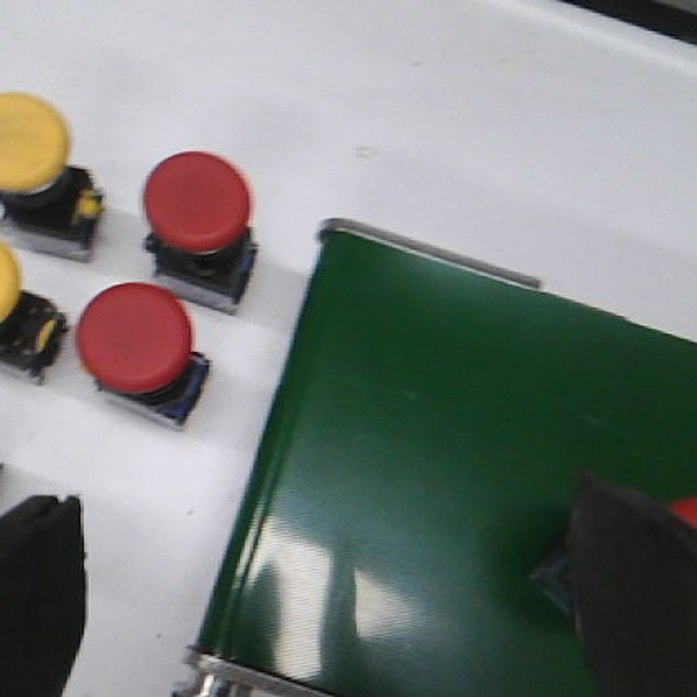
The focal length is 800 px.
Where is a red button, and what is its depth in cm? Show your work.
Position in the image: (133, 329)
Endpoints: (76, 337), (191, 337)
Size in pixels = 191 - 76 = 115 px
Real size ~ 3.6 cm
Distance = focal length * real size / size in pixels = 800 * 3.6 / 115 = 25.0 cm
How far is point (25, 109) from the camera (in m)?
0.278
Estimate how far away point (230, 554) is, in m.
0.256
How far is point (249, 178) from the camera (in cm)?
36.2
